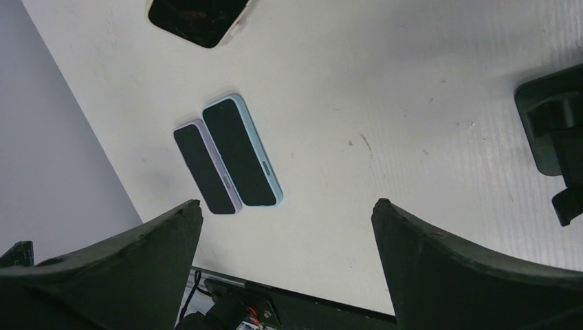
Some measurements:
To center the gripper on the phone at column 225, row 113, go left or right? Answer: I'd say left.
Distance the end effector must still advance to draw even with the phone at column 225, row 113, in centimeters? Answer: Estimated 20.2 cm.
